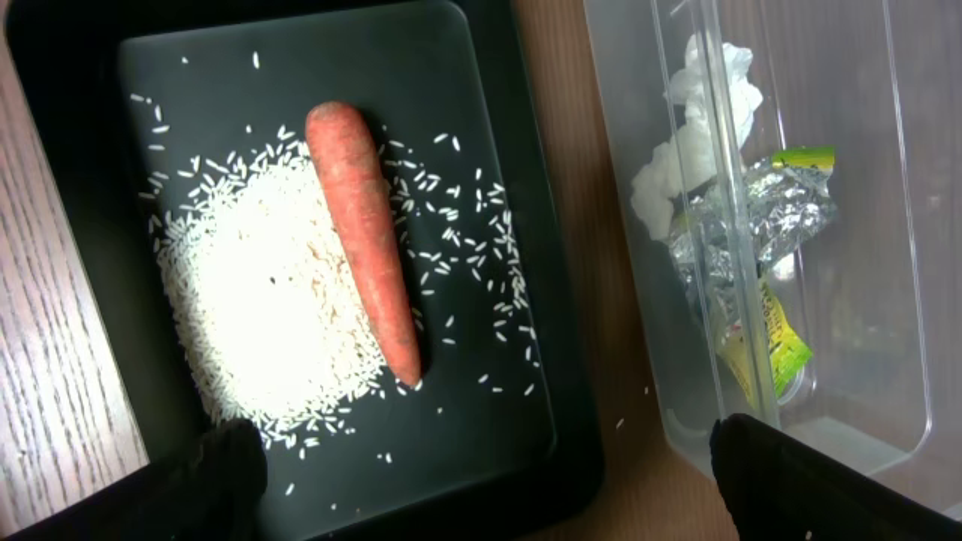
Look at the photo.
I can touch the carrot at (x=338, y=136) with my fingertips by moving 64 mm to the left, 31 mm up and 149 mm forward.
With respect to the gripper tips, the lateral displacement of the black tray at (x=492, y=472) is 5 mm to the right.
The approach-axis offset between the TCP and the black tray is 120 mm.
